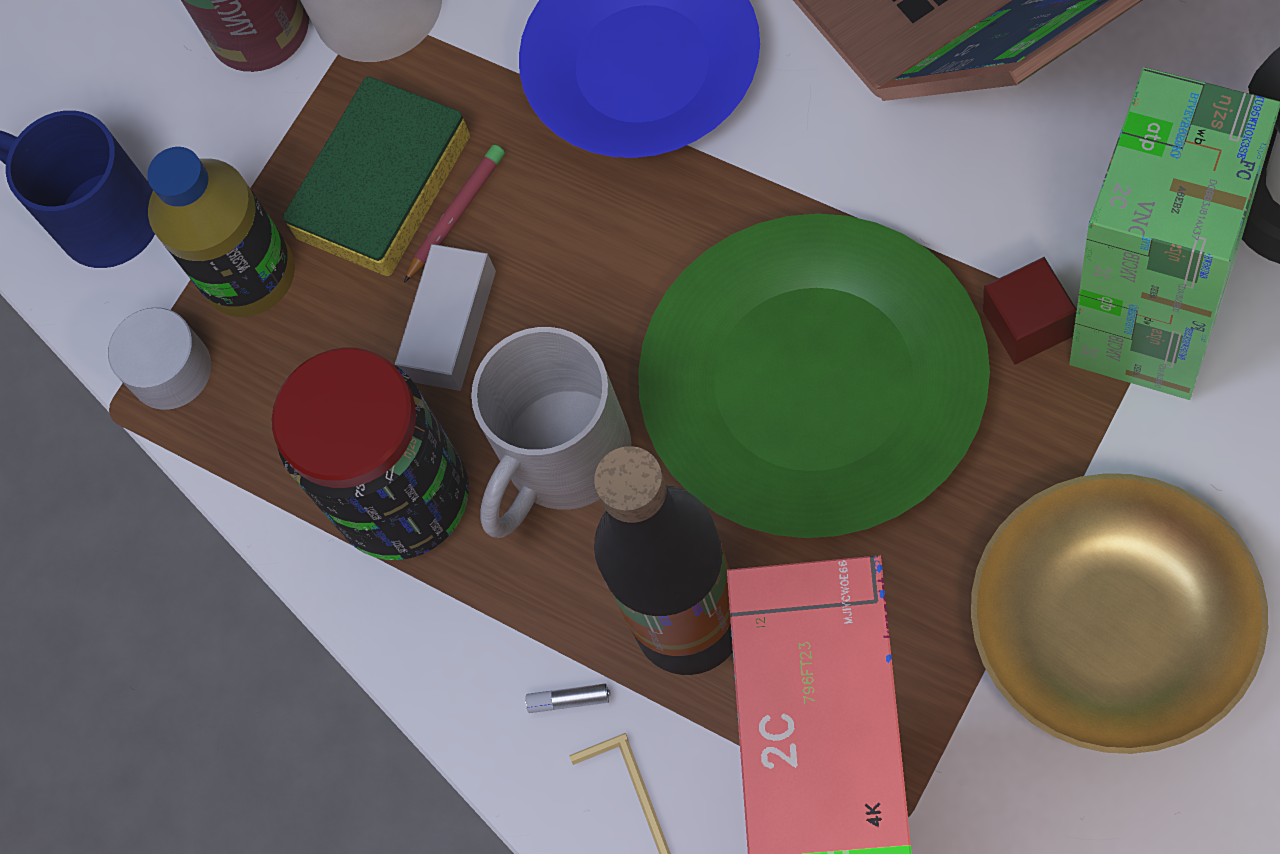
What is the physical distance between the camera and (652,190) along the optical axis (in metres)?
1.230

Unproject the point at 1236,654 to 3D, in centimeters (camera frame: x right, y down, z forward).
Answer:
(30.5, 11.6, 106.5)

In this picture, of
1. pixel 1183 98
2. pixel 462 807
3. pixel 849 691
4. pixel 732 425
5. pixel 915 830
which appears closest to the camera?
pixel 849 691

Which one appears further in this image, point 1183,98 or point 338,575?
point 338,575

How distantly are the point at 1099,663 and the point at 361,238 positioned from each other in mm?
481

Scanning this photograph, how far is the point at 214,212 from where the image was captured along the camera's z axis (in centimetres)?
114.5

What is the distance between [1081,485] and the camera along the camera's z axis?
109.5 centimetres

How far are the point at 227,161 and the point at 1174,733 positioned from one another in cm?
65.2

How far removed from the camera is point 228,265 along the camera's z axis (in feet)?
3.861

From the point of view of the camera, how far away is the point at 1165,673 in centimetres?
108.2

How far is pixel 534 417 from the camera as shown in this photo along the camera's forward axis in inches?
46.59

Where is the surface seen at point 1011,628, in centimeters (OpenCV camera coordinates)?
(19.5, 10.6, 109.5)

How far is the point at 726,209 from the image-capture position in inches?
47.98

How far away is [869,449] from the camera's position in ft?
3.769

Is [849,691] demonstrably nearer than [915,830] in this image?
Yes

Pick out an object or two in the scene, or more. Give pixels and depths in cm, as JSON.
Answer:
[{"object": "cylinder", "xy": [159, 358], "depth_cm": 119.4}, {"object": "box", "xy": [446, 316], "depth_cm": 119.0}]

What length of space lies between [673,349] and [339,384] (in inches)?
8.15

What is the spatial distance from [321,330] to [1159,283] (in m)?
0.487
